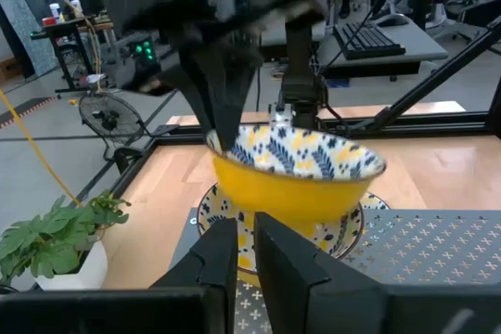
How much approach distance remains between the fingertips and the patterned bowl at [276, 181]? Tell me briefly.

8 centimetres along the approach axis.

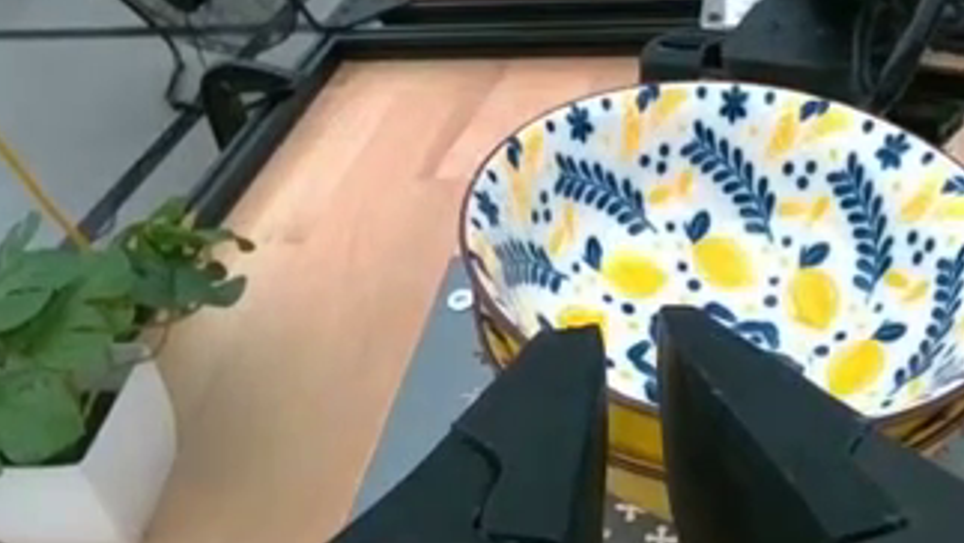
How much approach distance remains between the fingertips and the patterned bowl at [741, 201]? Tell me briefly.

13 centimetres along the approach axis.

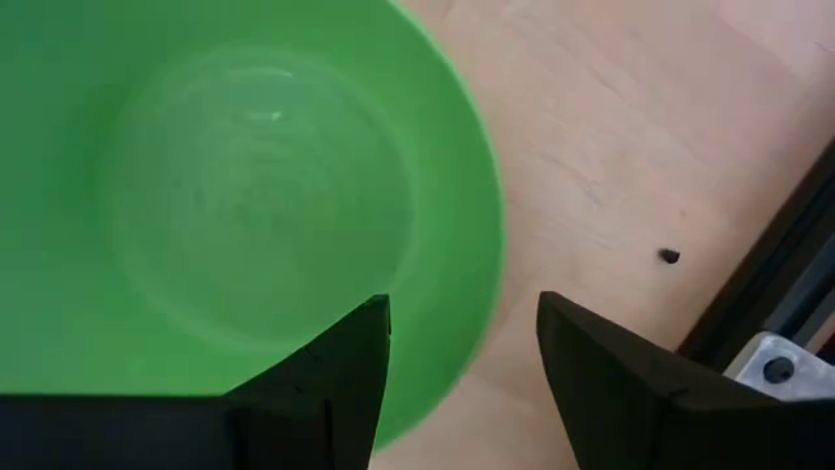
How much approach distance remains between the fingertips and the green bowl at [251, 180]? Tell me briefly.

3 centimetres along the approach axis.

